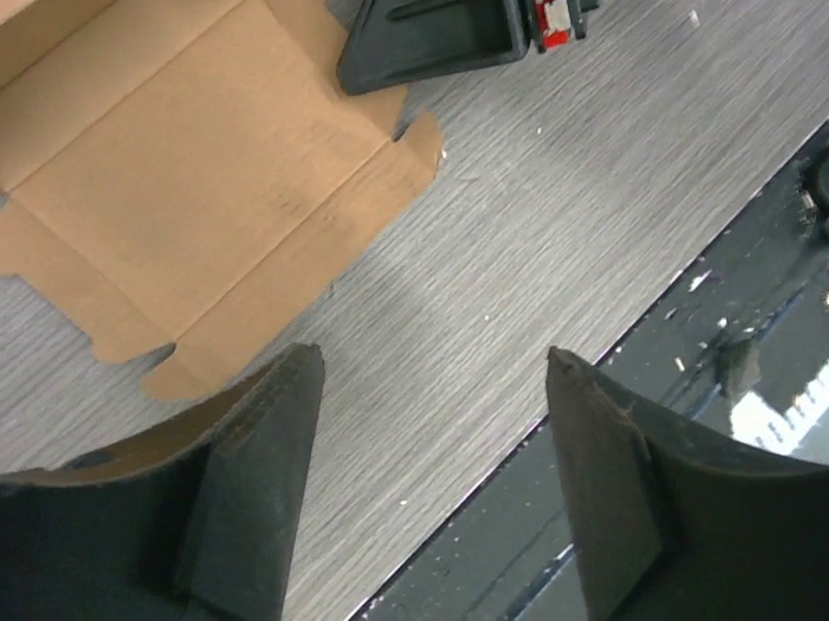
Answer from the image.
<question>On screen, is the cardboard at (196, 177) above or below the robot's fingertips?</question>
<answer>The cardboard at (196, 177) appears above the robot's fingertips in the picture.</answer>
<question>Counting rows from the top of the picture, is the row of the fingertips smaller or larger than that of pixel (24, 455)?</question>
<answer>The row number is smaller for the fingertips.</answer>
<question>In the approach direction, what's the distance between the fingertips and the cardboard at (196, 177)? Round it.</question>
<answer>About 4 in along the axis.</answer>
